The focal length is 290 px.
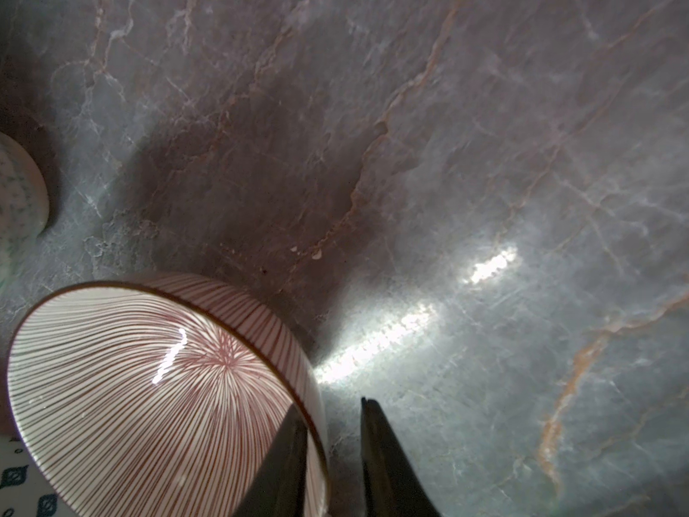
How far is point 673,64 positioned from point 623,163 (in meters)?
0.029

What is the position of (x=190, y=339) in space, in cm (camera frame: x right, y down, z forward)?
(-7.4, 3.6, 13.6)

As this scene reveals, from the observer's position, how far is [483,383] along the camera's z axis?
0.139 meters

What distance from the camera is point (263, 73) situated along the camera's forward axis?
0.364 ft

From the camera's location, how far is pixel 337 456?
0.164 m

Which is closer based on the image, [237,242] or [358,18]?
[358,18]

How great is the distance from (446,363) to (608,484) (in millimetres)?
95

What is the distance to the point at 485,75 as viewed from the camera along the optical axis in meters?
0.103

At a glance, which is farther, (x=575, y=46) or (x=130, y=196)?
(x=130, y=196)

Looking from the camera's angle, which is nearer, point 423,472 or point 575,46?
point 575,46

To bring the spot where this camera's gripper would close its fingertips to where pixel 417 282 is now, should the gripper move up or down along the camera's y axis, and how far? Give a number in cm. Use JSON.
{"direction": "up", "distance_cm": 3.9}

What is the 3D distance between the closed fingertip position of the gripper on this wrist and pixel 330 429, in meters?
0.073

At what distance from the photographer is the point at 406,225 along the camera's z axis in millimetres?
122

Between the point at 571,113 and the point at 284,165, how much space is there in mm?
105

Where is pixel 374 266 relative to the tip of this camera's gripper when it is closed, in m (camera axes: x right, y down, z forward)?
(0.017, -0.046, 0.033)

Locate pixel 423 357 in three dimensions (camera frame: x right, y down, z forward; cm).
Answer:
(3.6, 4.3, 13.9)

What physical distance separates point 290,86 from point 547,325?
13.9 cm

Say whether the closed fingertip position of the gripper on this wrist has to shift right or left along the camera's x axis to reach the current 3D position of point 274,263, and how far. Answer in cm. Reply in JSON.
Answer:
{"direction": "left", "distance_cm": 2.9}

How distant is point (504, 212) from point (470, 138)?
3.0cm

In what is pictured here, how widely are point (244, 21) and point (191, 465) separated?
0.175 m

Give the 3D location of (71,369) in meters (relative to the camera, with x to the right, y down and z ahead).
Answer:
(-0.109, 0.041, 0.110)

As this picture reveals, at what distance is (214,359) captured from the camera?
0.140 metres

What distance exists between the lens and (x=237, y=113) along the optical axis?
0.117 m

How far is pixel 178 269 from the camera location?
0.466 feet

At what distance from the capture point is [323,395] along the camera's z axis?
153mm
